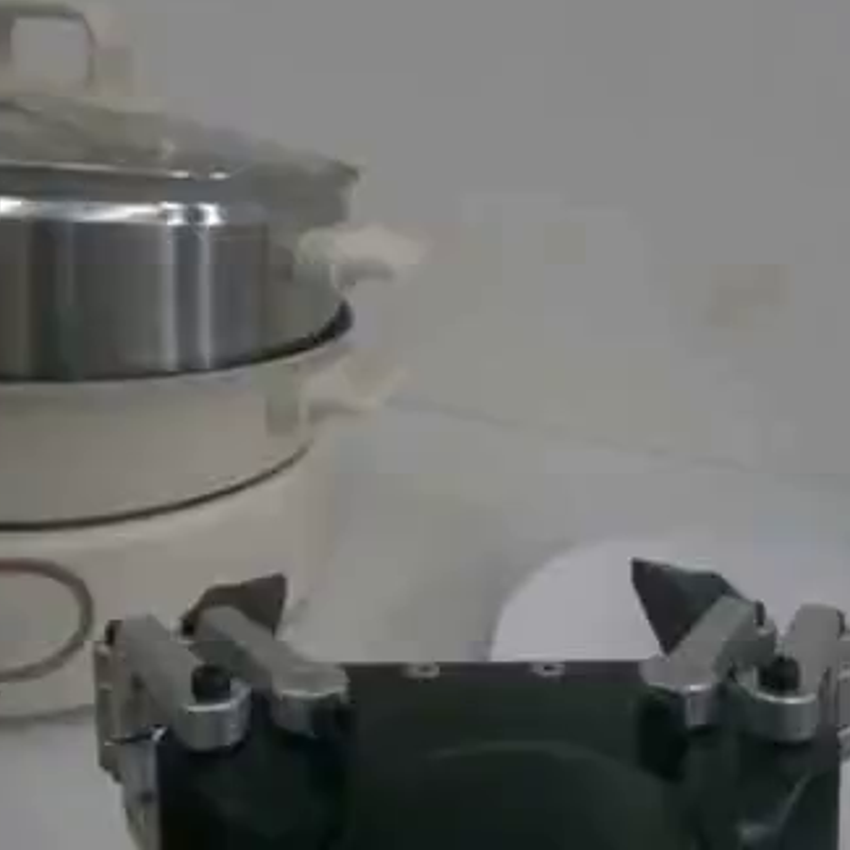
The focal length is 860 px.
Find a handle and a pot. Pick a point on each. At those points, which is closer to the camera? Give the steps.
Handle: at (346, 252), depth ≈ 35.0 cm
Pot: at (14, 228), depth ≈ 27.8 cm
Depths: 27.8 < 35.0
Answer: pot
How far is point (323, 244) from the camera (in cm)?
34.9
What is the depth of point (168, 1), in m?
0.73
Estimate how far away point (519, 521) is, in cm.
56.9
